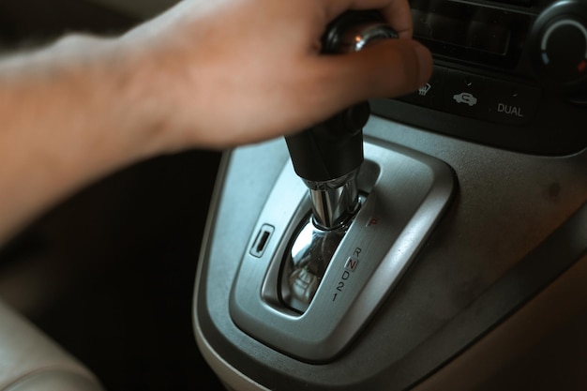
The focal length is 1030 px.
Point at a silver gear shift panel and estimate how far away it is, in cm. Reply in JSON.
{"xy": [352, 261], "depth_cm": 63.0}
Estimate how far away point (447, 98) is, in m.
0.629
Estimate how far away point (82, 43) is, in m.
0.506
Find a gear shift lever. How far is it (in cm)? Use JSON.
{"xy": [328, 169], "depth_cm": 57.7}
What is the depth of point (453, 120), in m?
0.636
